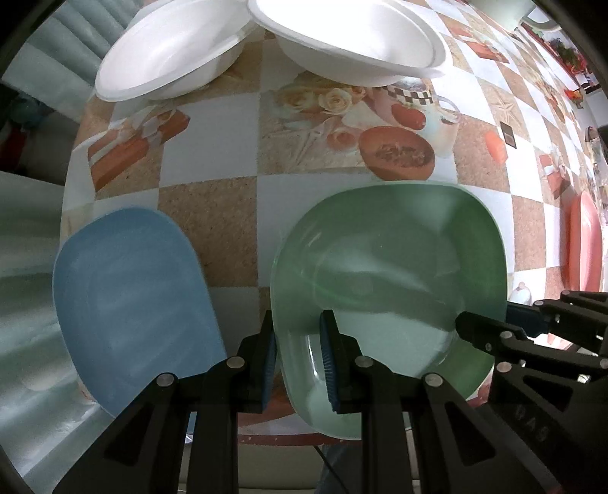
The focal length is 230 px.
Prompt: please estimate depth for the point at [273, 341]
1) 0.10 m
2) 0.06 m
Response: 1

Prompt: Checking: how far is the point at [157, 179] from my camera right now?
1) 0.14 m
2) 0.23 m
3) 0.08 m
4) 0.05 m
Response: 1

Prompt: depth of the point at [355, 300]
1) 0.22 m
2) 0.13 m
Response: 2

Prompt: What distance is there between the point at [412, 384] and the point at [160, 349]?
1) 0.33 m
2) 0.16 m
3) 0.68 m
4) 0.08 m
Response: 2

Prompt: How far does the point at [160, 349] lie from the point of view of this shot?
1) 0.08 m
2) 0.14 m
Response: 2

